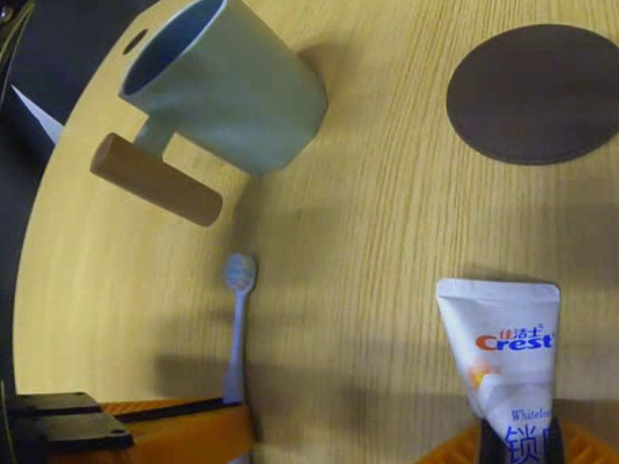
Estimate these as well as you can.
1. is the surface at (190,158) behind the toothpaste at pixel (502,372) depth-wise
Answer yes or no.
Yes.
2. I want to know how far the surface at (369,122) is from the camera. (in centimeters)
23.0
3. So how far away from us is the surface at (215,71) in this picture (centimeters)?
18.8
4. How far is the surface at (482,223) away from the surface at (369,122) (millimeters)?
95
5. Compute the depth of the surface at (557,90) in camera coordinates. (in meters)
0.171
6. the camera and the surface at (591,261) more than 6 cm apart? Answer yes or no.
Yes.
